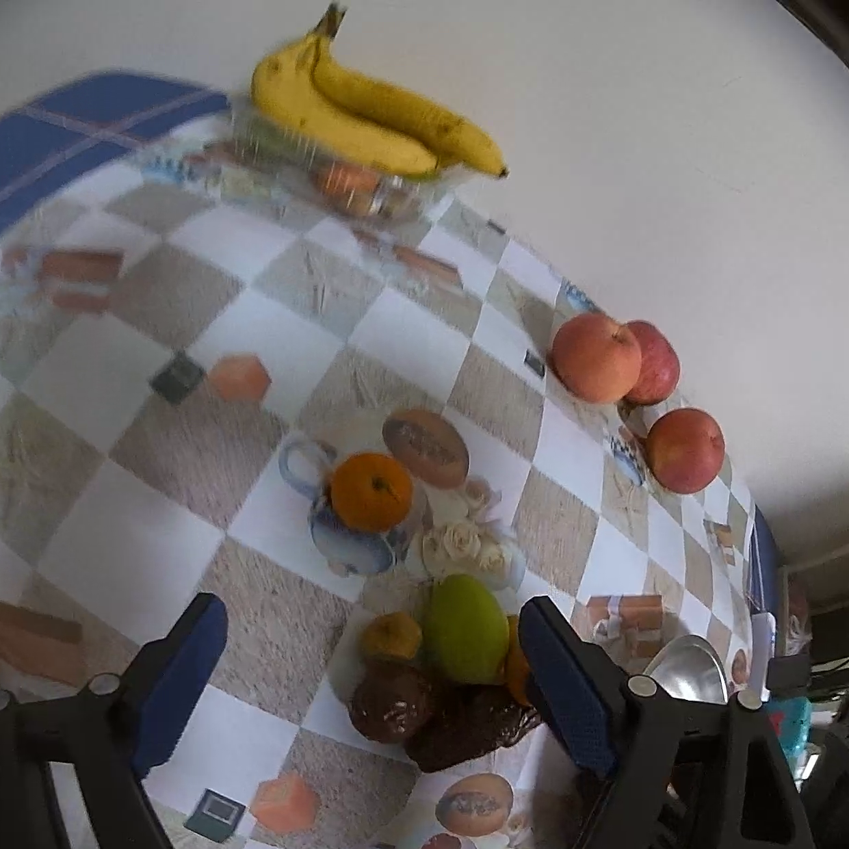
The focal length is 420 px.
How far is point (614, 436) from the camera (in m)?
0.311
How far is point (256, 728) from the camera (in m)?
0.154
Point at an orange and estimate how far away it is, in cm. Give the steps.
Location: (371, 486)
Endpoints: (330, 492), (412, 492)
Size in the image = 412 - 330 = 82 px
Physical size ≈ 3.6 cm
Distance = focal length * physical size / size in the image = 420 * 3.6 / 82 = 18.4 cm
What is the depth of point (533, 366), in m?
0.291
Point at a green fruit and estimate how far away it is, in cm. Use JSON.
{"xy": [466, 631], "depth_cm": 17.1}
